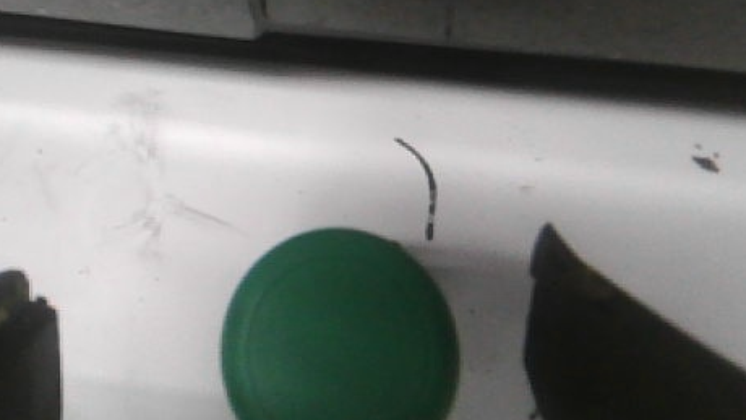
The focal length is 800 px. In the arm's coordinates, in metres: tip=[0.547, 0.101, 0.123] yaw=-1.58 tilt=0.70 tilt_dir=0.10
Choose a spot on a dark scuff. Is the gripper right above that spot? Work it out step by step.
Dark scuff: at (432, 187)
Going straight down, the gripper lands at: (300, 330)
Offset right in the picture ≈ 0.031 m
Offset up in the picture ≈ 0.040 m
Picture right, in the arm's axes = (cos(yaw), sin(yaw)) = (cos(-1.58), sin(-1.58)) = (-0.009, -1.000)
Picture up, in the arm's axes = (-sin(yaw), cos(yaw)) = (1.000, -0.009)
Move = offset right × picture right + offset up × picture up = 0.031 × (-0.009, -1.000) + 0.040 × (1.000, -0.009) = (0.040, -0.031) m
Target = tip + move = (0.547, 0.101) + (0.040, -0.031) = (0.587, 0.070) m
Length of the move = √(0.040² + (-0.031)²) = 0.051 m
Lined up (within 0.02 m)? 0.051 ≥ 0.02, so no
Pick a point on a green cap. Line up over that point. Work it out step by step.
Green cap: at (342, 354)
Going straight down, the gripper lands at: (300, 330)
Offset right in the picture ≈ 0.007 m
Offset up in the picture ≈ -0.004 m
Picture right, in the arm's axes = (cos(yaw), sin(yaw)) = (cos(-1.58), sin(-1.58)) = (-0.009, -1.000)
Picture up, in the arm's axes = (-sin(yaw), cos(yaw)) = (1.000, -0.009)
Move = offset right × picture right + offset up × picture up = 0.007 × (-0.009, -1.000) + (-0.004) × (1.000, -0.009) = (-0.004, -0.007) m
Target = tip + move = (0.547, 0.101) + (-0.004, -0.007) = (0.543, 0.094) m
Length of the move = √((-0.004)² + (-0.007)²) = 0.008 m
Lined up to begin with (within 0.02 m)? 0.008 < 0.02, so yes
